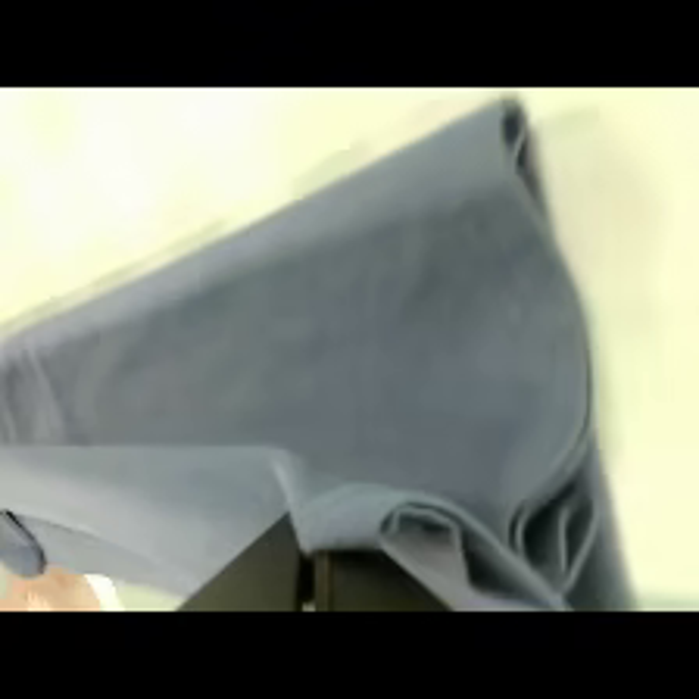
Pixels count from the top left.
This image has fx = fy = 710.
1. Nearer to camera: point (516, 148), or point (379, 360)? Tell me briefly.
Should be point (516, 148).
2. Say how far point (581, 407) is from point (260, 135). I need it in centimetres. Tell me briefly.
About 14.7 cm, straight-line.
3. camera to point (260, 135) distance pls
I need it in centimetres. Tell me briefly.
Around 26.1 cm.
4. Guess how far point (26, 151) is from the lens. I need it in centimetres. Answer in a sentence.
The depth is 38.9 cm.
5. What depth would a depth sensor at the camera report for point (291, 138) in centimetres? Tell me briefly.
Estimated at 25.1 cm.
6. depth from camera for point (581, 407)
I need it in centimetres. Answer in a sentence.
I'd say 20.9 cm.
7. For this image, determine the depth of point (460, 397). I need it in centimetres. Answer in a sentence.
That's 23.8 cm.
